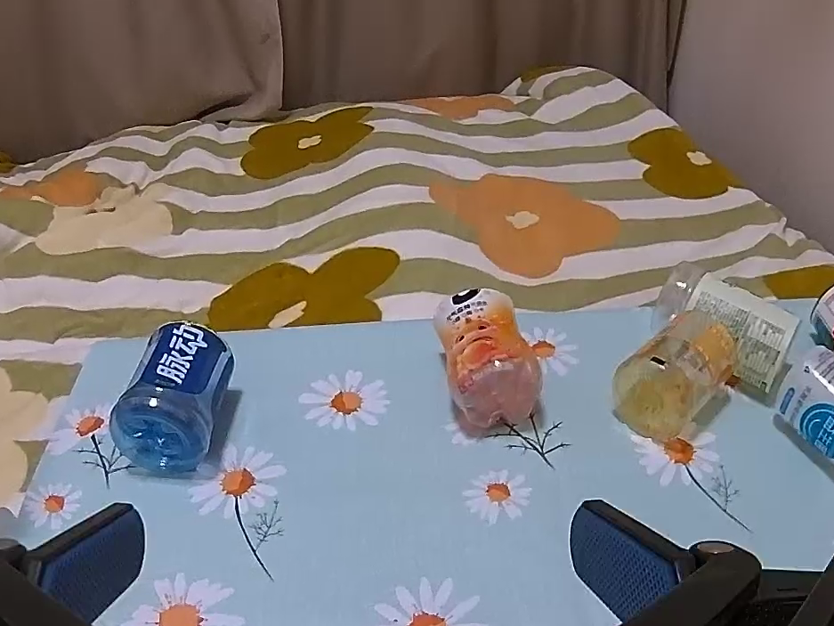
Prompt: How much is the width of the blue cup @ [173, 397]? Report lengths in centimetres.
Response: 5.8 centimetres

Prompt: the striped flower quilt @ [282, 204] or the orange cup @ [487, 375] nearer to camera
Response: the orange cup

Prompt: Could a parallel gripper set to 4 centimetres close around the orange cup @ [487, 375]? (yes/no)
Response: no

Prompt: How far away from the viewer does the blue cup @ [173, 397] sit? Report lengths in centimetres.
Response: 39.3 centimetres

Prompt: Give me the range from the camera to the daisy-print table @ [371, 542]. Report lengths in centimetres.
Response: 37.3 centimetres

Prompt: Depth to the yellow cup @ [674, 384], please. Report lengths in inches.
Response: 15.0 inches

